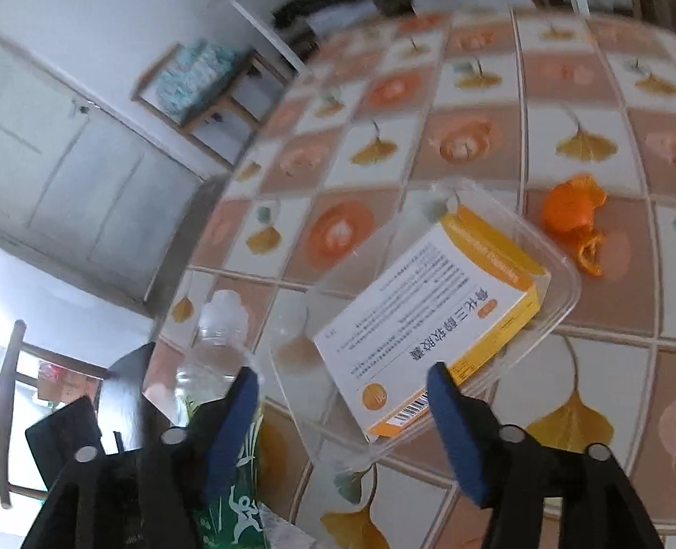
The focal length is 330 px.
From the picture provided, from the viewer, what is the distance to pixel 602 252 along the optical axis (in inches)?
6.10

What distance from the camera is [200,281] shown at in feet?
1.250

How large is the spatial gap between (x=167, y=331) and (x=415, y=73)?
0.456 meters

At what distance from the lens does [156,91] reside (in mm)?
1178

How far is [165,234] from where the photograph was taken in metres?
1.698

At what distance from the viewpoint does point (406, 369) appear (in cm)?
16.6

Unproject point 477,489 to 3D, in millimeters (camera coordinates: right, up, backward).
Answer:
(34, -52, -61)

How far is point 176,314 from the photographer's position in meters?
0.384

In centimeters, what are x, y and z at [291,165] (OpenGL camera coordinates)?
(-5.8, 13.5, -38.4)

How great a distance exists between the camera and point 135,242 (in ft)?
5.135

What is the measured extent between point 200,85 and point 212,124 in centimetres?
24.9

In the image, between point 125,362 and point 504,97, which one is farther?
point 125,362

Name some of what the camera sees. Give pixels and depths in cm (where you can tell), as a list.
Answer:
- white-and-yellow carton (428, 324): 17.0 cm
- clear plastic tray (563, 302)
- tiled table (660, 392)
- orange peel (573, 213): 15.4 cm

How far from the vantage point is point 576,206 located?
0.504 feet

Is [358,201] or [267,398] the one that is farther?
[358,201]

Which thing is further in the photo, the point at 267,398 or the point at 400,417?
the point at 267,398

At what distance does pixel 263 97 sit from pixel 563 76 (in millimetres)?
1802

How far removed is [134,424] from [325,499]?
463 millimetres
